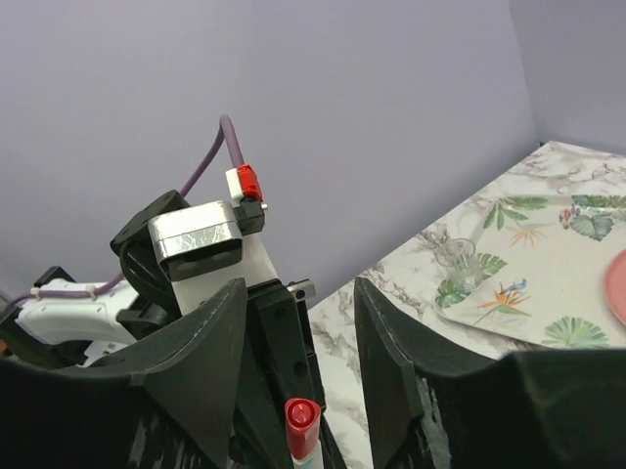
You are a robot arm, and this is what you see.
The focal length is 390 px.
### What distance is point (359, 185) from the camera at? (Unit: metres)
Depth: 0.770 m.

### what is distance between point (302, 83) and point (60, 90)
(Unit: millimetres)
~366 mm

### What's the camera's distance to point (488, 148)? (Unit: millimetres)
Around 841 mm.

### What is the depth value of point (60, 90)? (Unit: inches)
I'd estimate 21.4 in.

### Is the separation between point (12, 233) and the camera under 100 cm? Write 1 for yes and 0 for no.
1

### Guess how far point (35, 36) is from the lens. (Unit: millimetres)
Maybe 512 mm.

